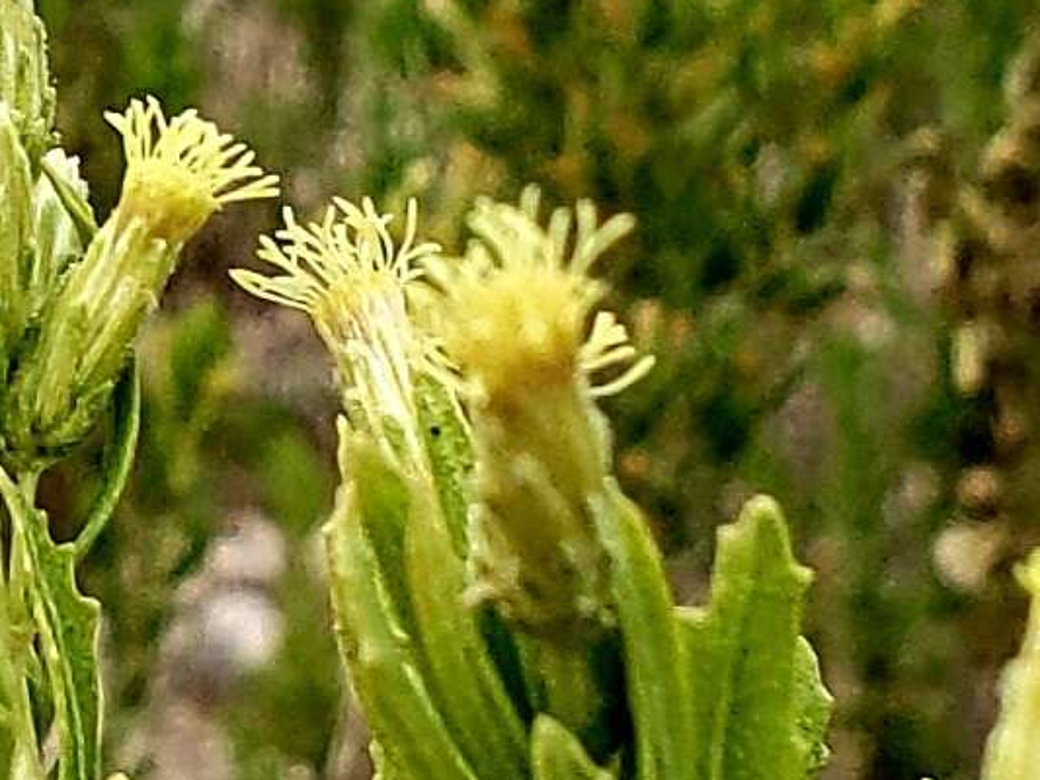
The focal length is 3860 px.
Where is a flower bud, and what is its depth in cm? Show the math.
Pixel: (535, 408)
Endpoints: (525, 197), (553, 642)
Apparent span = √((553 - 525)² + (642 - 197)²) = 446 px
True span ≈ 1.6 cm
Depth = focal length × true span / apparent span = 3860 × 1.6 / 446 = 13.8 cm
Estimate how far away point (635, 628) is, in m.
0.14
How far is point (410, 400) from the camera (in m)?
0.16
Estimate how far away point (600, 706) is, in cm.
14.4
